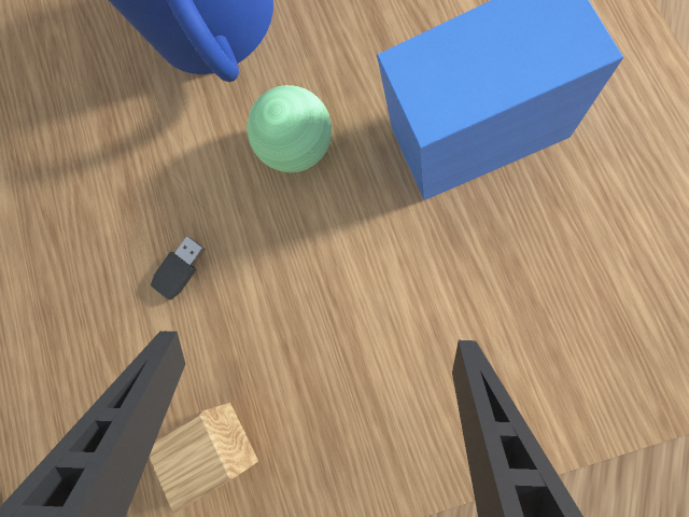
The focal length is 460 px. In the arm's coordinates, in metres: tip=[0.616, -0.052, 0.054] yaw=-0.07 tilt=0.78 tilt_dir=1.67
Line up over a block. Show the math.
Block: at (200, 456)
Spot straight below the gripper: (373, 346)
Offset right in the picture ≈ -0.072 m
Offset up in the picture ≈ -0.050 m
Picture right, in the arm's axes = (cos(yaw), sin(yaw)) = (cos(-0.07), sin(-0.07)) = (0.998, -0.070)
Picture up, in the arm's axes = (-sin(yaw), cos(yaw)) = (0.070, 0.998)
Move = offset right · picture right + offset up · picture up = -0.072 · (0.998, -0.070) + (-0.050) · (0.070, 0.998) = (-0.075, -0.045) m
New position = tip + move = (0.616, -0.052) + (-0.075, -0.045) = (0.541, -0.097) m
Length of the move = √((-0.075)² + (-0.045)²) = 0.087 m
Lined up to begin with (within 0.02 m)? 0.087 ≥ 0.02, so no
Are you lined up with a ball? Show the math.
Ball: at (289, 128)
Spot straight below the gripper: (373, 346)
Offset right in the picture ≈ -0.036 m
Offset up in the picture ≈ 0.100 m
Picture right, in the arm's axes = (cos(yaw), sin(yaw)) = (cos(-0.07), sin(-0.07)) = (0.998, -0.070)
Picture up, in the arm's axes = (-sin(yaw), cos(yaw)) = (0.070, 0.998)
Move = offset right · picture right + offset up · picture up = -0.036 · (0.998, -0.070) + 0.100 · (0.070, 0.998) = (-0.029, 0.102) m
New position = tip + move = (0.616, -0.052) + (-0.029, 0.102) = (0.587, 0.050) m
Length of the move = √((-0.029)² + 0.102²) = 0.106 m
Lined up (within 0.02 m)? 0.106 ≥ 0.02, so no
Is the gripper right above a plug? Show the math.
Plug: at (177, 268)
Spot straight below the gripper: (373, 346)
Offset right in the picture ≈ -0.107 m
Offset up in the picture ≈ 0.038 m
Picture right, in the arm's axes = (cos(yaw), sin(yaw)) = (cos(-0.07), sin(-0.07)) = (0.998, -0.070)
Picture up, in the arm's axes = (-sin(yaw), cos(yaw)) = (0.070, 0.998)
Move = offset right · picture right + offset up · picture up = -0.107 · (0.998, -0.070) + 0.038 · (0.070, 0.998) = (-0.104, 0.045) m
New position = tip + move = (0.616, -0.052) + (-0.104, 0.045) = (0.512, -0.007) m
Length of the move = √((-0.104)² + 0.045²) = 0.113 m
Lined up (within 0.02 m)? 0.113 ≥ 0.02, so no
